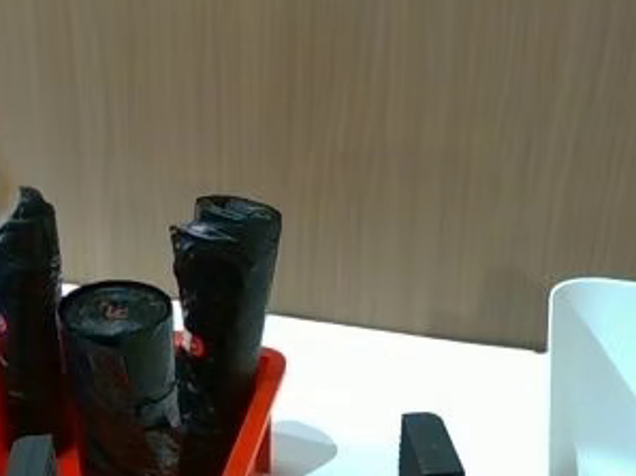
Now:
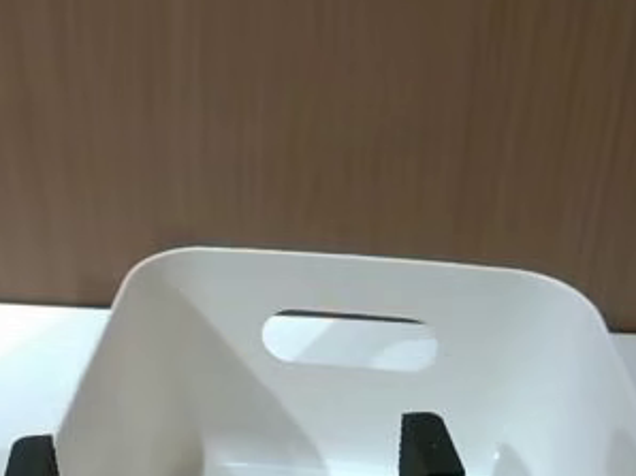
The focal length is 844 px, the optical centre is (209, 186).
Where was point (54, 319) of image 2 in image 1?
[410, 344]
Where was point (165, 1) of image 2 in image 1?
[553, 82]
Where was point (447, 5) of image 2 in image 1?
out of view
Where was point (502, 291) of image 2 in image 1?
out of view
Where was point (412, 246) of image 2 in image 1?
out of view
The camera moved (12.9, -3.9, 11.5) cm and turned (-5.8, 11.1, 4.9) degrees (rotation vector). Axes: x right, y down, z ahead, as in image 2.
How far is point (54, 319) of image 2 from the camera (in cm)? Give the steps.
Same point in image 1: (410, 344)
Lens distortion: small
Corrected for the turn = (410, 344) rotated by (5.8, -11.1, -4.9) degrees = (250, 244)
Shift in x = 250 − 54 = 196 px
Pixels from centre = 250 − 209 = 41 px
Depth = (focal length × move right − pixels from centre × move ahead) / shift = (844 × 12.9 − 41 × 11.5) / 196 = (10887.6 − 471.5) / 196 = 10416.1 / 196 = 53.1 cm
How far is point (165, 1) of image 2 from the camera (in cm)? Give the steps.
Same point in image 1: (553, 82)
Lens distortion: small
Corrected for the turn = (553, 82) rotated by (5.8, -11.1, -4.9) degrees = (366, -19)
Shift in x = 366 − 165 = 201 px
Pixels from centre = 366 − 209 = 157 px
Depth = (focal length × move right − pixels from centre × move ahead) / shift = (844 × 12.9 − 157 × 11.5) / 201 = (10887.6 − 1805.5) / 201 = 9082.1 / 201 = 45.2 cm
